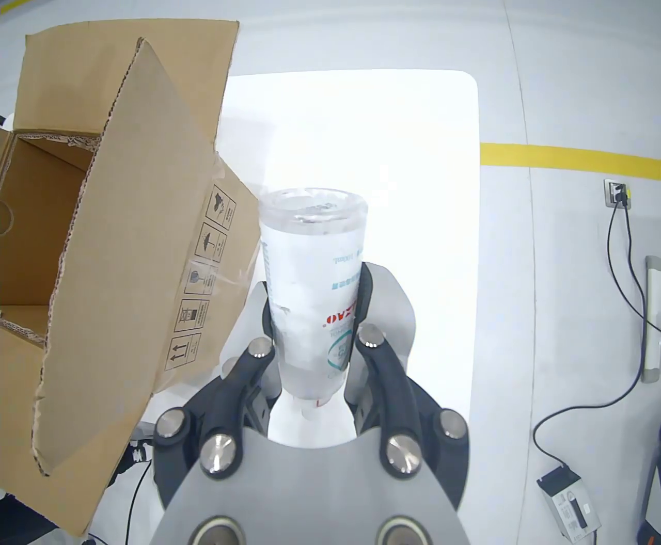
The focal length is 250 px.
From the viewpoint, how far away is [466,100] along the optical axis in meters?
0.37

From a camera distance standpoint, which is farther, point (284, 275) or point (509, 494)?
point (509, 494)

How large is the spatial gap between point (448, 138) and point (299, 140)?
231mm

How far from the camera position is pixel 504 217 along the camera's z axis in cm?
95.9

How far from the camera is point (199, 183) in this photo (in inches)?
8.23

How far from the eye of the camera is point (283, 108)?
408mm

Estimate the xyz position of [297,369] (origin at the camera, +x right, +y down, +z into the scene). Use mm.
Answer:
(-13, 44, 107)

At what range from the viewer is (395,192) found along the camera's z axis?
375mm

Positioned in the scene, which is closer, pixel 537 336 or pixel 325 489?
pixel 325 489

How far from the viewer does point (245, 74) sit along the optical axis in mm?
1180

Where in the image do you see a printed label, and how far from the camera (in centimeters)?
(310, 257), 8.3 centimeters

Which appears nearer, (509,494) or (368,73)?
(368,73)

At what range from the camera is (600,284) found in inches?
35.10

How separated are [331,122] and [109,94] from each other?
28.6cm

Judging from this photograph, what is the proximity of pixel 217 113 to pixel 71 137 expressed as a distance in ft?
0.63

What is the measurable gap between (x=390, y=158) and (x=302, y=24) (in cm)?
133.7

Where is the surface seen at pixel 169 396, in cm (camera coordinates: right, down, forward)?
(-24.6, 20.1, 38.2)

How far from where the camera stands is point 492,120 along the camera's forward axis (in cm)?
101.4
